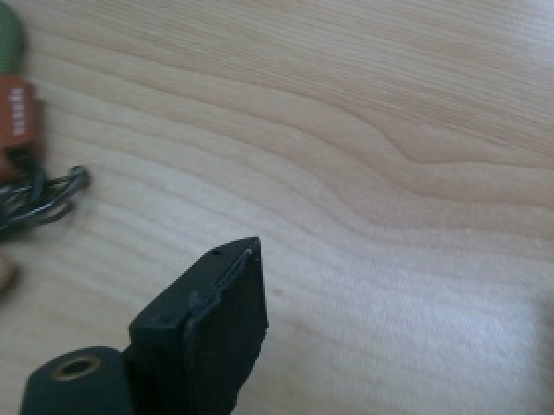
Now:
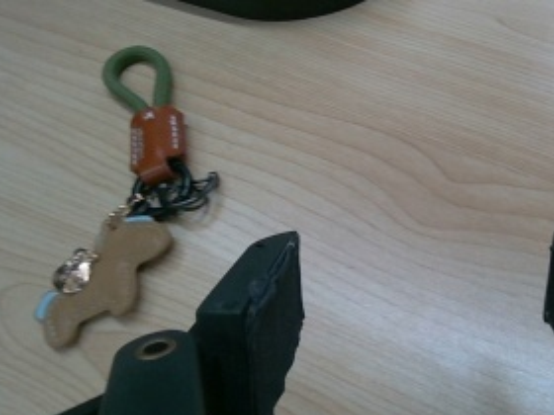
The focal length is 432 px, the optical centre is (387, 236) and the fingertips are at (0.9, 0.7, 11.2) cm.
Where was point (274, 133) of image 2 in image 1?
[166, 108]
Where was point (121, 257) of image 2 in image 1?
out of view
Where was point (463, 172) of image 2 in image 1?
[427, 148]
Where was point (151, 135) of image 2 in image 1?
out of view
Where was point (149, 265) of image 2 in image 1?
out of view
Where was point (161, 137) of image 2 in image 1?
out of view
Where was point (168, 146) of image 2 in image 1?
[7, 131]
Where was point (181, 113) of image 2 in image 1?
[31, 85]
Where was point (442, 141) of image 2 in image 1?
[396, 106]
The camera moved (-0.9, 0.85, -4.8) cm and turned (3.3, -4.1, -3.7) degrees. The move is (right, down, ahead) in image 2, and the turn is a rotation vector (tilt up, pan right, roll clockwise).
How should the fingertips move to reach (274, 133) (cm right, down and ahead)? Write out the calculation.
Same point in image 1: (166, 108)
Lens distortion: small
With the camera's turn undone = (166, 108) rotated by (-3.3, 4.1, 3.7) degrees = (214, 126)
Disparity in x = 214 - 274 = -60 px
Pixels from centre = 214 - 387 = -173 px
Depth = (focal length * move right - pixels from centre * move ahead) / disparity = (432 * (-0.9) - (-173) * (-4.8)) / (-60) = (-388.8 - 830.4) / (-60) = -1219.2 / (-60) = 20.3 cm
Right of the camera = (x - centre x) * depth / focal length = (274 - 387) * 20.3 / 432 = -5.3 cm
Down from the camera = (y - centre y) * depth / focal length = (133 - 236) * 20.3 / 432 = -4.8 cm
Offset = (right, down, depth) - fingertips = (-5.3, -4.8, 20.3) - (0.9, 0.7, 11.2) = (-6.2, -5.5, 9.1) cm
Is that point where the fingertips would close? no
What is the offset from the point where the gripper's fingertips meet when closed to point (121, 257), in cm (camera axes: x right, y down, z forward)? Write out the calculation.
Same point in image 1: out of view, so can't triangulate
Depth: about 17.0 cm
Right of the camera = (x - centre x) * depth / focal length = (121 - 387) * 17.0 / 432 = -10.5 cm
Down from the camera = (y - centre y) * depth / focal length = (257 - 236) * 17.0 / 432 = 0.8 cm
Offset = (right, down, depth) - fingertips = (-10.5, 0.8, 17.0) - (0.9, 0.7, 11.2) = (-11.4, 0.1, 5.8) cm
Is that point where the fingertips would close? no
